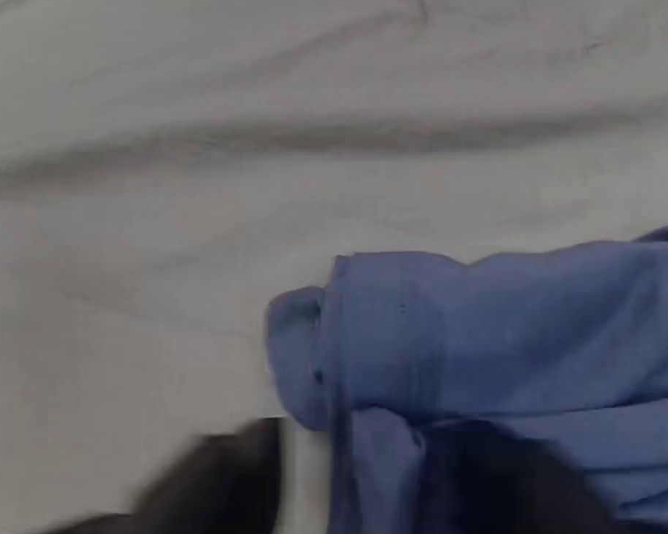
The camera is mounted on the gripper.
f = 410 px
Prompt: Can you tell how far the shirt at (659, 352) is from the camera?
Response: ~11.6cm

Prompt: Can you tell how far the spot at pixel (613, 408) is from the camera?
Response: ~12.9cm

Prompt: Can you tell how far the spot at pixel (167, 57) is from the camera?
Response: ~21.6cm

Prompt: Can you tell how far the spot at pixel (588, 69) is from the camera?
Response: ~18.2cm

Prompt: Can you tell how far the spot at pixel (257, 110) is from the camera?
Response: ~18.8cm

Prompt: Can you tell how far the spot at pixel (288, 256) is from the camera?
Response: ~15.6cm

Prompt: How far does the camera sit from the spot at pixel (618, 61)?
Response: ~18.4cm

